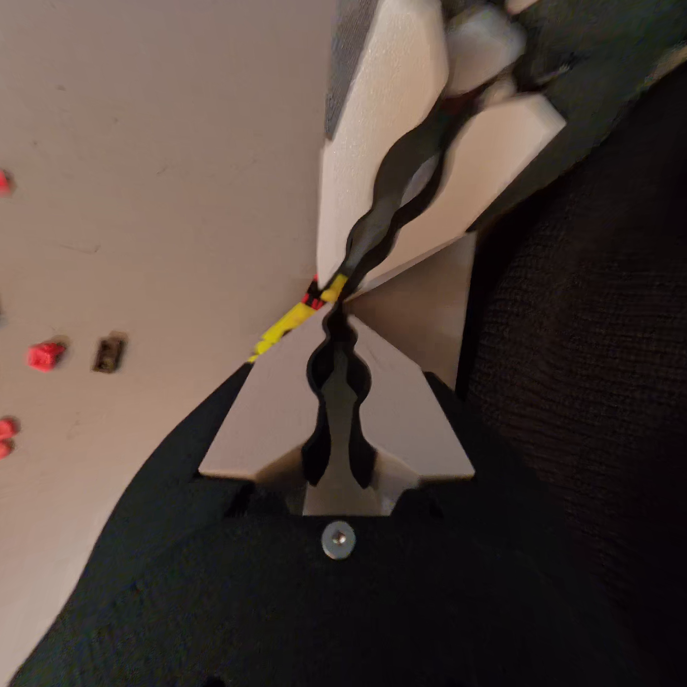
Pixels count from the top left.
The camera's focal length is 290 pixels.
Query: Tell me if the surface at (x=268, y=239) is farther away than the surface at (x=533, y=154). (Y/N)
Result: Y.
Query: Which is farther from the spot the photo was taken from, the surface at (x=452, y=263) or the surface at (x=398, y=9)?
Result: The surface at (x=452, y=263).
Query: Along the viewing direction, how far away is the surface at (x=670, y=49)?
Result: Around 7.8 centimeters.
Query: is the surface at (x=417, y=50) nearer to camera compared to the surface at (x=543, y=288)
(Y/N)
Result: Y.
